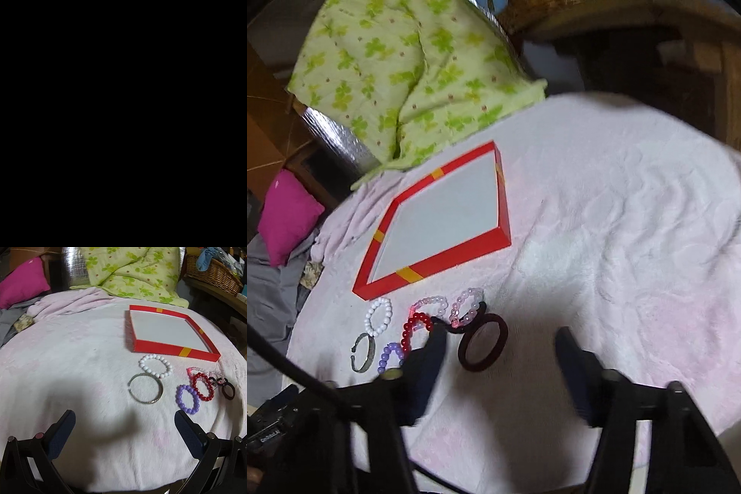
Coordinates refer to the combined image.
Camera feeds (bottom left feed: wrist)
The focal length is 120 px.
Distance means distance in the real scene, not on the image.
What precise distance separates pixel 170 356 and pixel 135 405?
155 millimetres

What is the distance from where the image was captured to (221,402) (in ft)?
0.619

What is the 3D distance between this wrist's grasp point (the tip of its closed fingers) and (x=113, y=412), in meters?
0.055

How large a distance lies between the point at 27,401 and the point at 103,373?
0.173 m

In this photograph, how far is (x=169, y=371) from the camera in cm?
23.3

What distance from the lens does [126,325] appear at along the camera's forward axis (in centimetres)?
35.4

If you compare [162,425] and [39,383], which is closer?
[162,425]

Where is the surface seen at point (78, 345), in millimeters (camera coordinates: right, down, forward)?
(-115, -65, 278)

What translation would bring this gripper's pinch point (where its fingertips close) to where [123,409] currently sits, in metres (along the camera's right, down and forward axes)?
(-0.001, 0.020, 0.051)

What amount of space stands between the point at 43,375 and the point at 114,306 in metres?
0.447

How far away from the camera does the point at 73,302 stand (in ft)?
1.524

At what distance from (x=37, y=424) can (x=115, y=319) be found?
37.8cm

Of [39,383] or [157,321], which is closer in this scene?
[39,383]

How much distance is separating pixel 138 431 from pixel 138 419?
0.019m

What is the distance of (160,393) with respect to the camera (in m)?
0.202

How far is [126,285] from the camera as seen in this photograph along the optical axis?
0.679 m

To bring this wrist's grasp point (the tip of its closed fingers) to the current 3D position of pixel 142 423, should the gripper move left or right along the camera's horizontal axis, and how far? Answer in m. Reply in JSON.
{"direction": "right", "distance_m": 0.029}

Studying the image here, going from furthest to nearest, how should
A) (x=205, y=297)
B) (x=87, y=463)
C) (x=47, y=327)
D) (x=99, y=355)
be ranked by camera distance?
(x=205, y=297)
(x=47, y=327)
(x=99, y=355)
(x=87, y=463)

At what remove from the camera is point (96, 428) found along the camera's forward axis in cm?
15.6

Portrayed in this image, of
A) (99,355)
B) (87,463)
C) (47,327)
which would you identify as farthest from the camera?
(47,327)

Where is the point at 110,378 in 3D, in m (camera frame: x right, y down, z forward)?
(-0.023, 0.015, 0.218)

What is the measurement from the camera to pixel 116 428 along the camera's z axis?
0.159 m

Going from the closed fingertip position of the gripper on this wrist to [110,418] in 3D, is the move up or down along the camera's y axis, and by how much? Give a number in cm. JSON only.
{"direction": "down", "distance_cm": 3.1}

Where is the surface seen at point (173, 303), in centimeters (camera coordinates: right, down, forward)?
(32.2, -43.9, 61.9)

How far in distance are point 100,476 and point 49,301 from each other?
28.87 inches

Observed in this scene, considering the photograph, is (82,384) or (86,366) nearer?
(82,384)

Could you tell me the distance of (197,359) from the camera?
0.888 ft
